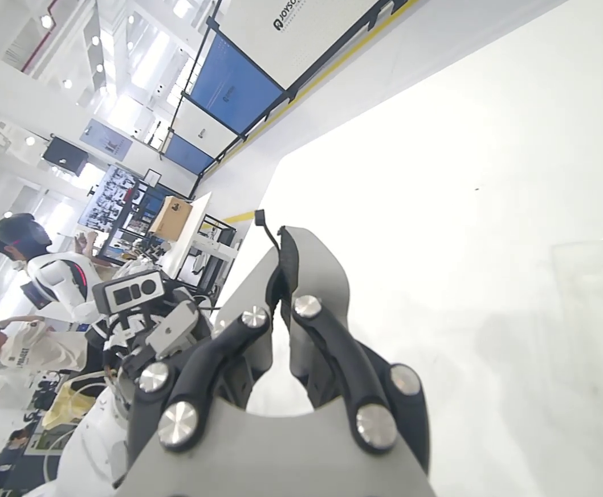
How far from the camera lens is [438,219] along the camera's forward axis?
0.30m

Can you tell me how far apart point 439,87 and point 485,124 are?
0.12 metres

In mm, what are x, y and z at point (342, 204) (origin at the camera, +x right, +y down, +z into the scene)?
(72, -75, 443)

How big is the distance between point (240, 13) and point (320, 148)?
8.291ft

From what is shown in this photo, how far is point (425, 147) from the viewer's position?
357mm

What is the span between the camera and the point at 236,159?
356.6 cm

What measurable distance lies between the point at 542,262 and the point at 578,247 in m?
0.02

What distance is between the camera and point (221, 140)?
12.867 feet

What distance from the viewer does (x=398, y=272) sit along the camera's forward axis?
308 millimetres

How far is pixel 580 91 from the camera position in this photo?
246mm

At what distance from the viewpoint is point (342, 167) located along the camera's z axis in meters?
0.49

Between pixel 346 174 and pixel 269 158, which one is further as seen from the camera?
pixel 269 158

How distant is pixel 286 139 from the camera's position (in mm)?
2462

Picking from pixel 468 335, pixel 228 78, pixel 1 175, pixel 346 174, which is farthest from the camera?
pixel 1 175

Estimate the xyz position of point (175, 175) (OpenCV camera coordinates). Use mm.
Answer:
(-2306, -1359, 4607)

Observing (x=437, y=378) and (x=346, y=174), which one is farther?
(x=346, y=174)

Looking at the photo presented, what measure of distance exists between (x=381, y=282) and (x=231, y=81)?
3.37 metres

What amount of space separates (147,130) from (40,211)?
90.31 inches

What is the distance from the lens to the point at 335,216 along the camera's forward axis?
0.44 m

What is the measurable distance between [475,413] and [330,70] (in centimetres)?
271.3

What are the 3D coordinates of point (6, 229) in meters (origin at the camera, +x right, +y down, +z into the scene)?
(-1.566, -0.103, 1.256)

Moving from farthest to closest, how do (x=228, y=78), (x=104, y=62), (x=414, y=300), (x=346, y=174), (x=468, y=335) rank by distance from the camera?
(x=104, y=62)
(x=228, y=78)
(x=346, y=174)
(x=414, y=300)
(x=468, y=335)

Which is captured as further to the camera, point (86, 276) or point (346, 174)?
point (86, 276)
